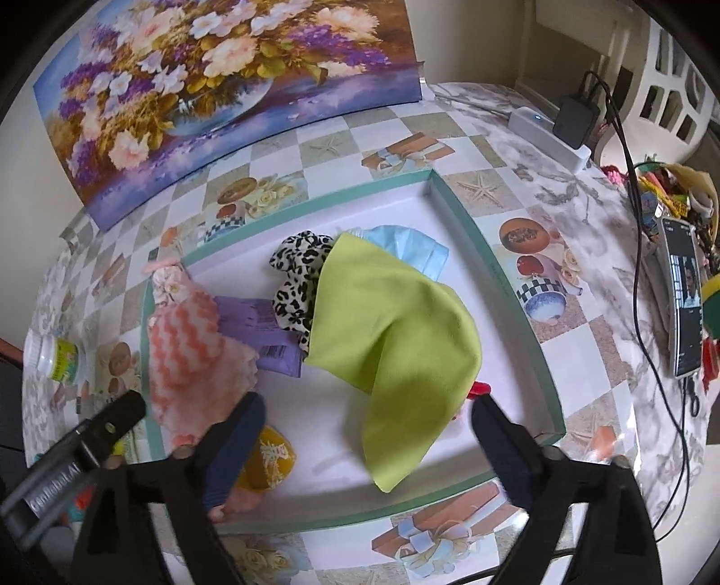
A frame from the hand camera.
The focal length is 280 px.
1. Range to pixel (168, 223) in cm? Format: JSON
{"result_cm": 28.0}
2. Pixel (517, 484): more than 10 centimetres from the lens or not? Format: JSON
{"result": false}
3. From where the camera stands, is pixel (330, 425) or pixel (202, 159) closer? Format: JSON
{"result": "pixel (330, 425)"}
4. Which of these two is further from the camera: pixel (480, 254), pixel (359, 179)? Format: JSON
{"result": "pixel (359, 179)"}
